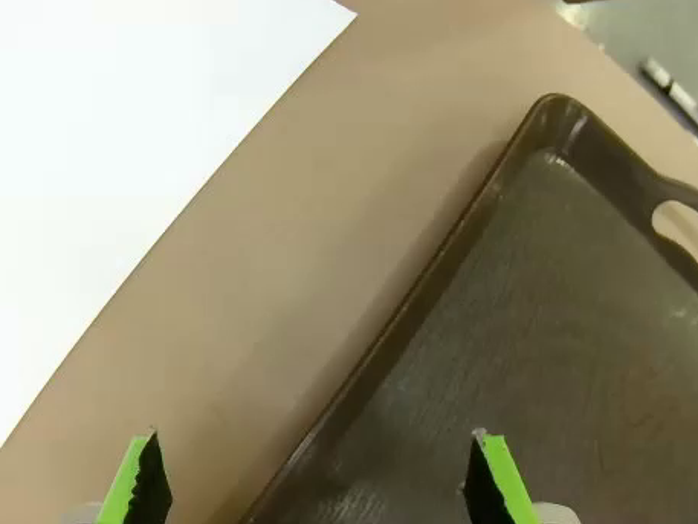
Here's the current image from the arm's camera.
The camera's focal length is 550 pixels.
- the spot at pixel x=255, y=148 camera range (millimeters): 266
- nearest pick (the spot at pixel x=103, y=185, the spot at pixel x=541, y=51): spot at pixel x=103, y=185
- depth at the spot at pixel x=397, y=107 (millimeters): 287
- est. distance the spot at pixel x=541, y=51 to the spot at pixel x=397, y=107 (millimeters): 115
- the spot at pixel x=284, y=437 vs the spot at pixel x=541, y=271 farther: spot at pixel x=541, y=271
